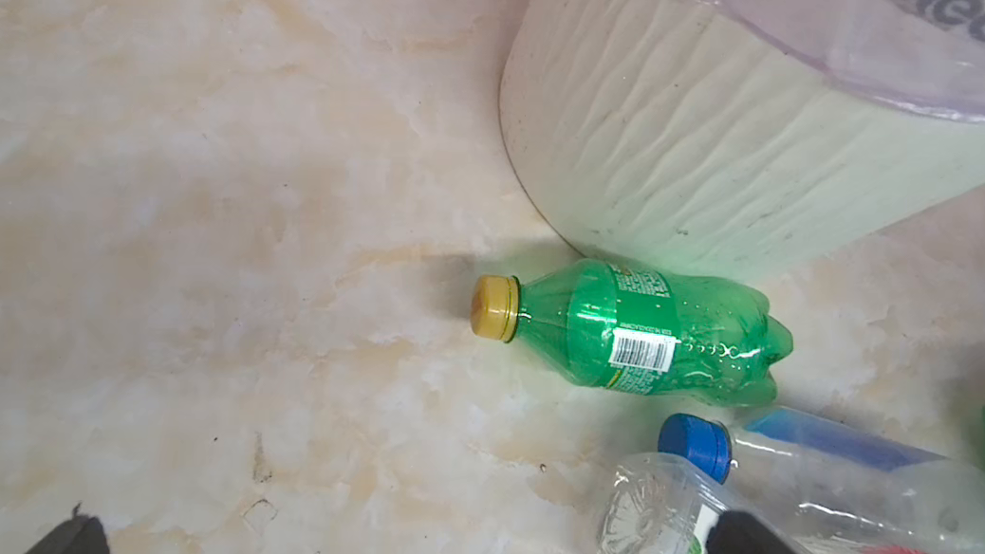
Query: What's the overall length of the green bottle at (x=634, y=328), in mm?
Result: 164 millimeters
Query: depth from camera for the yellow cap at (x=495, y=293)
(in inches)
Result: 12.6 inches
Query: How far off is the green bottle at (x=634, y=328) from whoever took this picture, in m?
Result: 0.308 meters
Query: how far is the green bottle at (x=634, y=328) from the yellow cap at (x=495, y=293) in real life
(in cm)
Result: 6.8 centimeters
